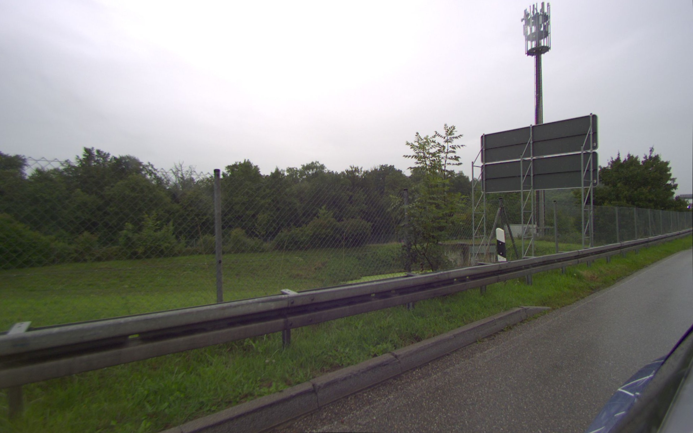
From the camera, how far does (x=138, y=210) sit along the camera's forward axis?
52867mm

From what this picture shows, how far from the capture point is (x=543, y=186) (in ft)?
47.6

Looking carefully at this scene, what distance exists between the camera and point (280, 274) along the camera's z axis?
4168cm

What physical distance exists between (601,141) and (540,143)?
2019 mm

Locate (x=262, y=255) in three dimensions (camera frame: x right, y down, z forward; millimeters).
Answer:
(-9796, 5115, 44286)

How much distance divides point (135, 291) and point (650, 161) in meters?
45.2

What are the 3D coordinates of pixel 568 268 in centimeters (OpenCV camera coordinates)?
(565, 135, 892)

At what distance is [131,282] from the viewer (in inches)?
1293

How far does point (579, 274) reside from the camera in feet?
27.8

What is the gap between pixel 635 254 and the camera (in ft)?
42.2

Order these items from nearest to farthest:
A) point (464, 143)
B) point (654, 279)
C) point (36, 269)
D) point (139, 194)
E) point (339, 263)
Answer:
1. point (464, 143)
2. point (654, 279)
3. point (36, 269)
4. point (339, 263)
5. point (139, 194)

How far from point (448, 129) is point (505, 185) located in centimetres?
1171

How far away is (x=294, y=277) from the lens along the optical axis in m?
42.0

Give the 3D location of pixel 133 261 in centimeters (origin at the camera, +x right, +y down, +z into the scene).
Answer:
(-2084, 476, 3578)

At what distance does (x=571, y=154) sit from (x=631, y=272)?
5.50 m

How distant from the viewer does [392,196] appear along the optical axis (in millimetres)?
5281

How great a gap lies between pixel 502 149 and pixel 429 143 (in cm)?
1204

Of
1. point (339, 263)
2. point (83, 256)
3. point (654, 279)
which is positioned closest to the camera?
point (654, 279)

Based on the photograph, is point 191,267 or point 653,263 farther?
point 191,267

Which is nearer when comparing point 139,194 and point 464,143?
point 464,143

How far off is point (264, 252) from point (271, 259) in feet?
6.18

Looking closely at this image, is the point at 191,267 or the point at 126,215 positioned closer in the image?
the point at 191,267

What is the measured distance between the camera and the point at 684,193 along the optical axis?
2921cm
